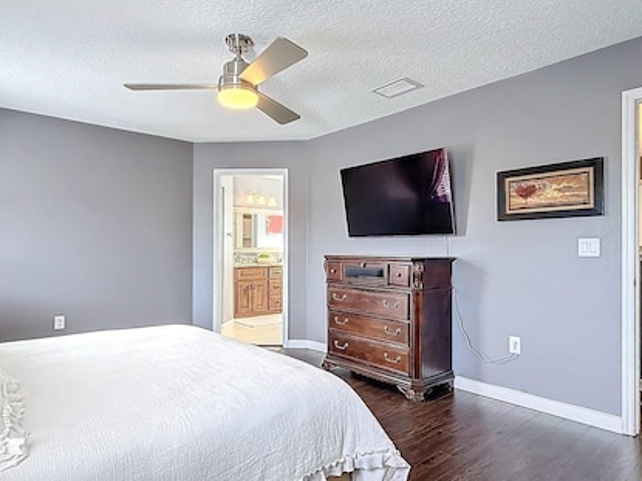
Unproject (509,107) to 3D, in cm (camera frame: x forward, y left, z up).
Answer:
(349, -142, 99)

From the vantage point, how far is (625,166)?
287 centimetres

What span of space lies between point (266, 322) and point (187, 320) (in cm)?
217

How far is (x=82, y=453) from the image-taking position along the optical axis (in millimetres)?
1196

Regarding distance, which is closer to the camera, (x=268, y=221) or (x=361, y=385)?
(x=361, y=385)

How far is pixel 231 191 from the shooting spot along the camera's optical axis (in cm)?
711

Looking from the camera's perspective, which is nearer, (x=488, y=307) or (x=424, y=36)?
(x=424, y=36)

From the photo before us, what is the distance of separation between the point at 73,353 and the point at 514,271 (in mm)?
2999

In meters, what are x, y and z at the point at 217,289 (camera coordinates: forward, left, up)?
(5.15, 1.19, -0.58)

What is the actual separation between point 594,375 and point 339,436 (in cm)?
208

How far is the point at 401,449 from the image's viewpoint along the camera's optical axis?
255cm

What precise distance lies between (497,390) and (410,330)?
0.82m

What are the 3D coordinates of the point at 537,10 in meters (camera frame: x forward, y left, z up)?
(2.49, -1.15, 1.21)

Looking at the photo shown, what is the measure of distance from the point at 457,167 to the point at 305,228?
6.59ft

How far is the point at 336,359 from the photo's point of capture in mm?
4107

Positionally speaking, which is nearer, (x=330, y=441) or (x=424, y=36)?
(x=330, y=441)

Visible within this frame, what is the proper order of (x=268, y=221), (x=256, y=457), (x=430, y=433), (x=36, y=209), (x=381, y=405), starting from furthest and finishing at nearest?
(x=268, y=221), (x=36, y=209), (x=381, y=405), (x=430, y=433), (x=256, y=457)

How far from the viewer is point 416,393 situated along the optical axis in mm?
3404

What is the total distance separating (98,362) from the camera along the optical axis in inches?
82.8

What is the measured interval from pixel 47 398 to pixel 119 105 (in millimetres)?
2986

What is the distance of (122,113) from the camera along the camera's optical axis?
13.6ft

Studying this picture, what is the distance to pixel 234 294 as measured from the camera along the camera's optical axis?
732 cm

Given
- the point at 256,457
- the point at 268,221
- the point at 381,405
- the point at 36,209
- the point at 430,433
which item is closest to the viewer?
the point at 256,457
